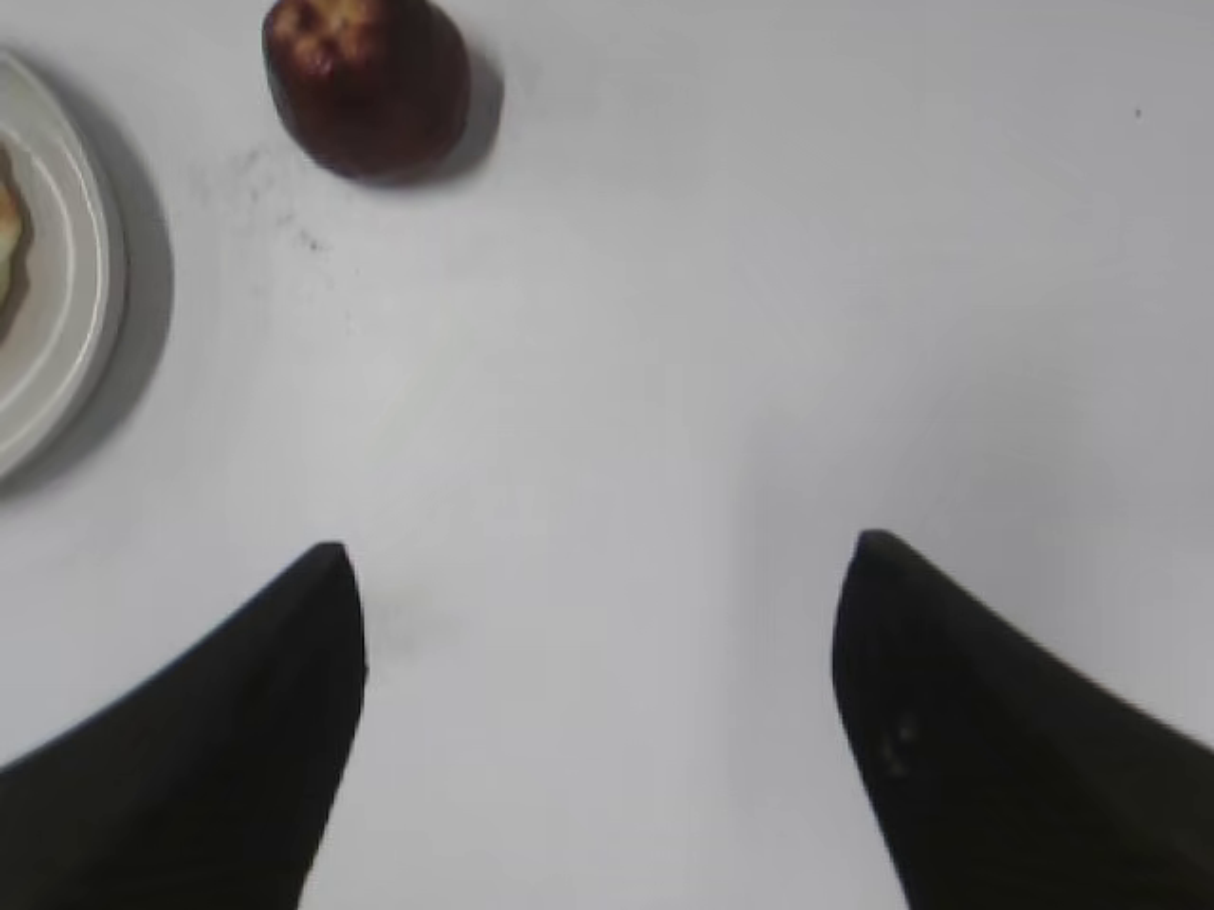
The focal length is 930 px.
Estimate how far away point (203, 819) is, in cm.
7.7
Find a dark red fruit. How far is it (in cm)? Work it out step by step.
Pixel: (365, 80)
Endpoints: (272, 91), (469, 91)
Apparent size = 469 - 272 = 197 px
True size ≈ 6.9 cm
Distance from the camera = focal length * true size / apparent size = 930 * 6.9 / 197 = 32.6 cm
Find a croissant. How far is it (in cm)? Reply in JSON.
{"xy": [8, 237], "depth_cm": 35.6}
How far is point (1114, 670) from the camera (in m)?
0.363
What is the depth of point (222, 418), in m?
0.377
